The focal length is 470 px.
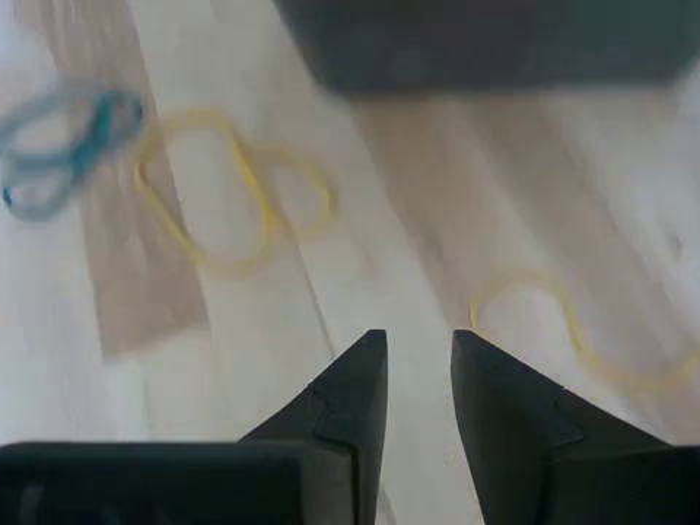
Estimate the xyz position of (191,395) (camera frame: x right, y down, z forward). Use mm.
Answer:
(-61, 52, 187)

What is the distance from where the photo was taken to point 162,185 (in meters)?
0.224

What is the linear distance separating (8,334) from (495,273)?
0.206 m

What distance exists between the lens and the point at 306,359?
185 mm

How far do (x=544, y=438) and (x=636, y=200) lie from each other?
0.164 metres

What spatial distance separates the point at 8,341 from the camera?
20.8 cm

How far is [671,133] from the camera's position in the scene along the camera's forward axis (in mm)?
194

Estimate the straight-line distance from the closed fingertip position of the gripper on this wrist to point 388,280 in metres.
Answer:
0.084

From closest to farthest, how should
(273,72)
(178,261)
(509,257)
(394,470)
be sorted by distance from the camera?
(394,470) → (509,257) → (178,261) → (273,72)

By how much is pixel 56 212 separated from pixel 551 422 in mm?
238

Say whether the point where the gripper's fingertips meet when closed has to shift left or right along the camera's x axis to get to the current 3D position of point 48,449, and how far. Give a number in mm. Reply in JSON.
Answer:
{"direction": "left", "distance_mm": 40}

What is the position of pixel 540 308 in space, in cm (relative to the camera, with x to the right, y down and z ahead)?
(7.3, 1.8, 17.8)

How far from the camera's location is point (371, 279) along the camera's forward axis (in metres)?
0.193

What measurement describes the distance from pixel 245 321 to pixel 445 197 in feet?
0.320

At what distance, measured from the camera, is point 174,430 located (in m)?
0.183

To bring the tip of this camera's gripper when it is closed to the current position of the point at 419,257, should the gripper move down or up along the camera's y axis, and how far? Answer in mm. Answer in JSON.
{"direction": "up", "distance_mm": 22}

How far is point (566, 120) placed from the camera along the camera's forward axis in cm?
20.4

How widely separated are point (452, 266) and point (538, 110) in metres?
0.084

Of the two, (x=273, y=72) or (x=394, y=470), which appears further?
(x=273, y=72)

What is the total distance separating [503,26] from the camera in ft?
0.573

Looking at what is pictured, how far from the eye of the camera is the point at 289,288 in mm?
197

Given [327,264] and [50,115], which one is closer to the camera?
[327,264]

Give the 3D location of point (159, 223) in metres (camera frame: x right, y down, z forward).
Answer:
(-0.085, -0.017, 0.217)

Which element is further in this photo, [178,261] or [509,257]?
[178,261]

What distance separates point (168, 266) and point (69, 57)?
5.70 inches

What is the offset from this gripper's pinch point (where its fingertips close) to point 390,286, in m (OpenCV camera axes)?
(0.000, -0.010, 0.082)

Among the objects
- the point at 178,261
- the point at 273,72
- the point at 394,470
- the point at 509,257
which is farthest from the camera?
the point at 273,72
